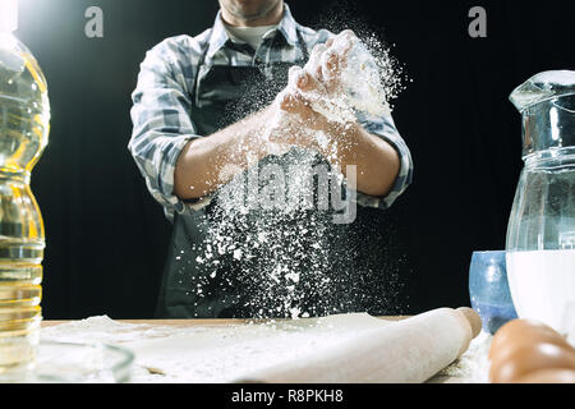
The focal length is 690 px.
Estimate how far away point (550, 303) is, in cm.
82.2
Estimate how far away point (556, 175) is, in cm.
87.3
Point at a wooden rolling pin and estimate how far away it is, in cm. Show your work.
Position in the image: (385, 352)
Edges: (239, 380), (479, 329)
Span in the image = √((479 − 239)² + (380 − 329)²) = 245 px
Real span ≈ 26.0 cm
Depth = focal length × real span ÷ span in the image = 690 × 26.0 ÷ 245 = 73.2 cm
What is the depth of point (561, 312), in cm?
81.7
